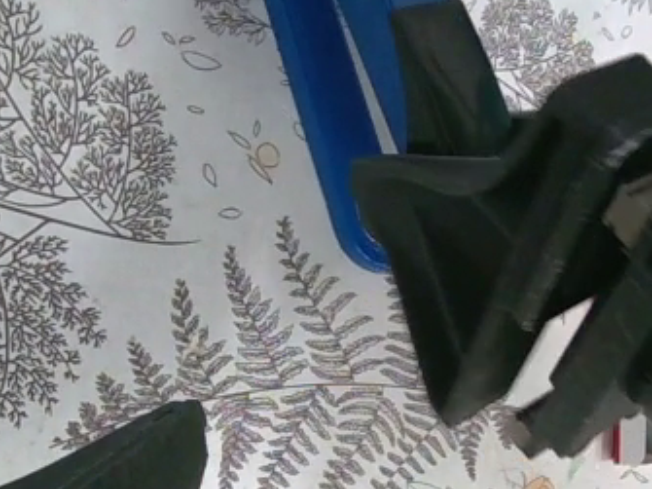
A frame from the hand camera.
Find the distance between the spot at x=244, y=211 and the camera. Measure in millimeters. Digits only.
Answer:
253
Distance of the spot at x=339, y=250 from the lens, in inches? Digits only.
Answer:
10.5
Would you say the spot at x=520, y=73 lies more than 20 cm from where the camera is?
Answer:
Yes.
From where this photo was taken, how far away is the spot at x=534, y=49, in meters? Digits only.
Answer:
0.314
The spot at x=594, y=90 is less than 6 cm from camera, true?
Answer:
No.
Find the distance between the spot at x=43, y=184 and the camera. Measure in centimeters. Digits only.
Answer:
22.7
